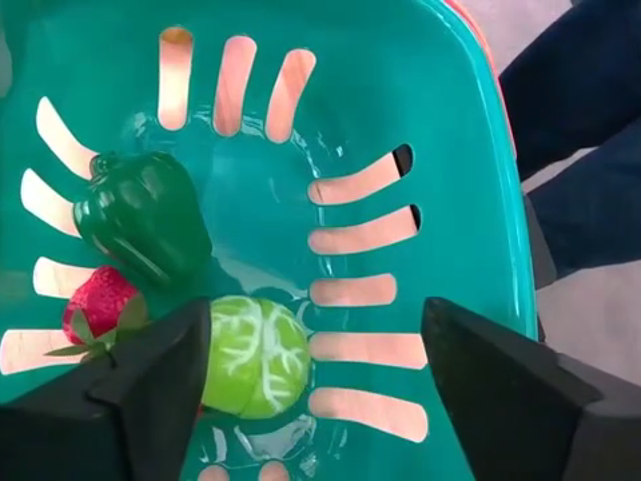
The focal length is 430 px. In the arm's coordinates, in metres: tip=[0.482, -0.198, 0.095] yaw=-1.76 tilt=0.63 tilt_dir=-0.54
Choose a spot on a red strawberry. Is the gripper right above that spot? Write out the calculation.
Red strawberry: pixel (103, 294)
Spot straight below the gripper: (282, 328)
Gap right in the picture ≈ -0.066 m
Gap up in the picture ≈ 0.014 m
Picture right, in the arm's axes = (cos(yaw), sin(yaw)) = (cos(-1.76), sin(-1.76)) = (-0.188, -0.982)
Picture up, in the arm's axes = (-sin(yaw), cos(yaw)) = (0.982, -0.188)
Move = gap right · picture right + gap up · picture up = -0.066 · (-0.188, -0.982) + 0.014 · (0.982, -0.188) = (0.026, 0.062) m
Target = tip + move = (0.482, -0.198) + (0.026, 0.062) = (0.508, -0.136) m
Length of the move = √(0.026² + 0.062²) = 0.067 m
Lined up (within 0.02 m)? 0.067 ≥ 0.02, so no
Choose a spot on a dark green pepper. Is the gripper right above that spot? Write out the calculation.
Dark green pepper: pixel (139, 219)
Spot straight below the gripper: (282, 328)
Gap right in the picture ≈ -0.053 m
Gap up in the picture ≈ 0.042 m
Picture right, in the arm's axes = (cos(yaw), sin(yaw)) = (cos(-1.76), sin(-1.76)) = (-0.188, -0.982)
Picture up, in the arm's axes = (-sin(yaw), cos(yaw)) = (0.982, -0.188)
Move = gap right · picture right + gap up · picture up = -0.053 · (-0.188, -0.982) + 0.042 · (0.982, -0.188) = (0.051, 0.044) m
Target = tip + move = (0.482, -0.198) + (0.051, 0.044) = (0.533, -0.154) m
Length of the move = √(0.051² + 0.044²) = 0.067 m
Lined up (within 0.02 m)? 0.067 ≥ 0.02, so no
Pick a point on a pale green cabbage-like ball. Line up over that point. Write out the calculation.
Pale green cabbage-like ball: pixel (258, 374)
Spot straight below the gripper: (282, 328)
Gap right in the picture ≈ -0.009 m
Gap up in the picture ≈ -0.016 m
Picture right, in the arm's axes = (cos(yaw), sin(yaw)) = (cos(-1.76), sin(-1.76)) = (-0.188, -0.982)
Picture up, in the arm's axes = (-sin(yaw), cos(yaw)) = (0.982, -0.188)
Move = gap right · picture right + gap up · picture up = -0.009 · (-0.188, -0.982) + (-0.016) · (0.982, -0.188) = (-0.014, 0.012) m
Target = tip + move = (0.482, -0.198) + (-0.014, 0.012) = (0.468, -0.186) m
Length of the move = √((-0.014)² + 0.012²) = 0.018 m
Lined up already (within 0.02 m)? 0.018 < 0.02, so yes
